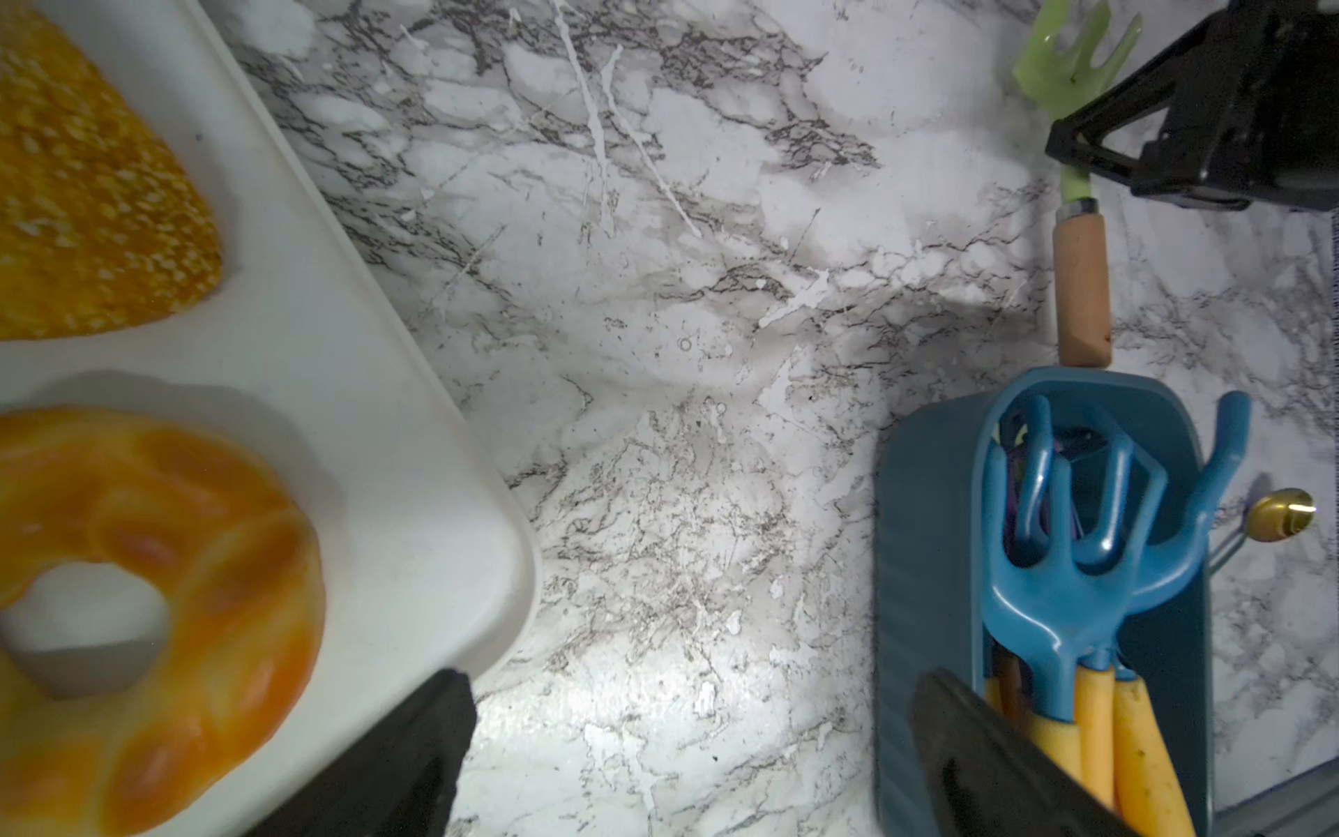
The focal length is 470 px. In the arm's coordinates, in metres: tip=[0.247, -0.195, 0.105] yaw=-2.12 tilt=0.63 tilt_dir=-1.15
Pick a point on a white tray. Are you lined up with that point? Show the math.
White tray: at (347, 363)
Spot straight below the gripper: (589, 572)
Gap right in the image ≈ -0.081 m
Gap up in the image ≈ 0.071 m
Image right, in the arm's axes = (cos(yaw), sin(yaw)) = (cos(-2.12), sin(-2.12)) = (-0.522, -0.853)
Image up, in the arm's axes = (-sin(yaw), cos(yaw)) = (0.853, -0.522)
Move = gap right × image right + gap up × image up = -0.081 × (-0.522, -0.853) + 0.071 × (0.853, -0.522) = (0.103, 0.032) m
Target = tip + move = (0.247, -0.195) + (0.103, 0.032) = (0.350, -0.163) m
Distance to move = √(0.103² + 0.032²) = 0.108 m
Lined up (within 0.02 m)? 0.108 ≥ 0.02, so no
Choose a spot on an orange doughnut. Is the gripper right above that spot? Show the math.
Orange doughnut: at (145, 565)
Spot straight below the gripper: (589, 572)
Gap right in the image ≈ -0.119 m
Gap up in the image ≈ 0.018 m
Image right, in the arm's axes = (cos(yaw), sin(yaw)) = (cos(-2.12), sin(-2.12)) = (-0.522, -0.853)
Image up, in the arm's axes = (-sin(yaw), cos(yaw)) = (0.853, -0.522)
Move = gap right × image right + gap up × image up = -0.119 × (-0.522, -0.853) + 0.018 × (0.853, -0.522) = (0.077, 0.092) m
Target = tip + move = (0.247, -0.195) + (0.077, 0.092) = (0.324, -0.103) m
Distance to move = √(0.077² + 0.092²) = 0.120 m
Lined up (within 0.02 m)? 0.120 ≥ 0.02, so no
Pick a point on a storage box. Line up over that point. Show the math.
Storage box: at (928, 580)
Spot straight below the gripper: (589, 572)
Gap right in the image ≈ 0.129 m
Gap up in the image ≈ -0.006 m
Image right, in the arm's axes = (cos(yaw), sin(yaw)) = (cos(-2.12), sin(-2.12)) = (-0.522, -0.853)
Image up, in the arm's axes = (-sin(yaw), cos(yaw)) = (0.853, -0.522)
Move = gap right × image right + gap up × image up = 0.129 × (-0.522, -0.853) + (-0.006) × (0.853, -0.522) = (-0.072, -0.107) m
Target = tip + move = (0.247, -0.195) + (-0.072, -0.107) = (0.175, -0.302) m
Distance to move = √((-0.072)² + (-0.107)²) = 0.129 m
Lined up before moving (within 0.02 m)? 0.129 ≥ 0.02, so no
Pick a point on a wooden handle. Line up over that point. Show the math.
Wooden handle: at (1082, 289)
Spot straight below the gripper: (589, 572)
Gap right in the image ≈ 0.227 m
Gap up in the image ≈ 0.117 m
Image right, in the arm's axes = (cos(yaw), sin(yaw)) = (cos(-2.12), sin(-2.12)) = (-0.522, -0.853)
Image up, in the arm's axes = (-sin(yaw), cos(yaw)) = (0.853, -0.522)
Move = gap right × image right + gap up × image up = 0.227 × (-0.522, -0.853) + 0.117 × (0.853, -0.522) = (-0.019, -0.255) m
Target = tip + move = (0.247, -0.195) + (-0.019, -0.255) = (0.228, -0.450) m
Distance to move = √((-0.019)² + (-0.255)²) = 0.256 m
Lined up before moving (within 0.02 m)? 0.256 ≥ 0.02, so no
